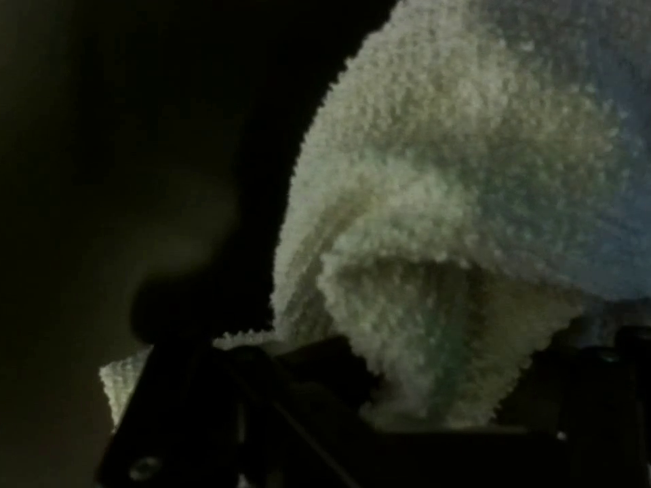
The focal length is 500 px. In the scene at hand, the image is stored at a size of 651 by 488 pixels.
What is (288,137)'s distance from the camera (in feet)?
0.46

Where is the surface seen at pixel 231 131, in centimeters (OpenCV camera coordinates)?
(-2.6, -3.1, 13.7)

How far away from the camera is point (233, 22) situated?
12.6 centimetres

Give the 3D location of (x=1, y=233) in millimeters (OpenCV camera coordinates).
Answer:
(-95, -3, 142)

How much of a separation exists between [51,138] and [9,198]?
0.074 ft

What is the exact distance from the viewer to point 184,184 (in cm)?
14.2

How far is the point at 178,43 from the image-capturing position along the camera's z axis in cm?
12.6

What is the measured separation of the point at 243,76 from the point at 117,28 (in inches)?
1.30

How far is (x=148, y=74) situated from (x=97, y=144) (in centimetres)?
2.4

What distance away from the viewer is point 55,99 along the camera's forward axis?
0.13 metres

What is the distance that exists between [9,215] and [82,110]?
4.0 centimetres

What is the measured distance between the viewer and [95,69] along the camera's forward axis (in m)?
0.13

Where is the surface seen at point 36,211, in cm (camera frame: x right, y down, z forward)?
(-8.4, -0.9, 14.1)

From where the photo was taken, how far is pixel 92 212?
0.468 feet

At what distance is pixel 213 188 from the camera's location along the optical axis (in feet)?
0.47

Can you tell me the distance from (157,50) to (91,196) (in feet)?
0.15

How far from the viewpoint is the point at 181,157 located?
0.14 metres
